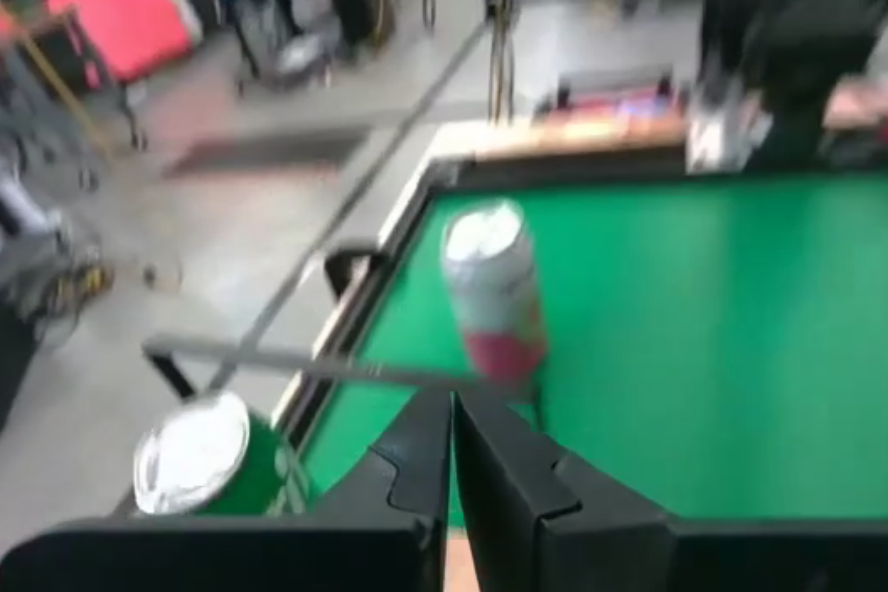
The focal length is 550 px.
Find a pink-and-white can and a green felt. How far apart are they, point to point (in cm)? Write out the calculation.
Pink-and-white can: at (487, 250), depth ~ 35.3 cm
Green felt: at (738, 292), depth ~ 42.1 cm
Difference in the image plane ~ 20.8 cm
Depth difference = 42.1 - 35.3 = 6.8 cm
Straight-line distance = sqrt(difference in the image plane**2 + depth difference**2) = sqrt(20.8**2 + 6.8**2) = 21.9 cm
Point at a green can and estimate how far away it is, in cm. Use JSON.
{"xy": [218, 466], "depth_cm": 22.1}
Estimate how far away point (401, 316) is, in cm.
51.5
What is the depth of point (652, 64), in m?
2.622
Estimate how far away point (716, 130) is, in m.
0.551
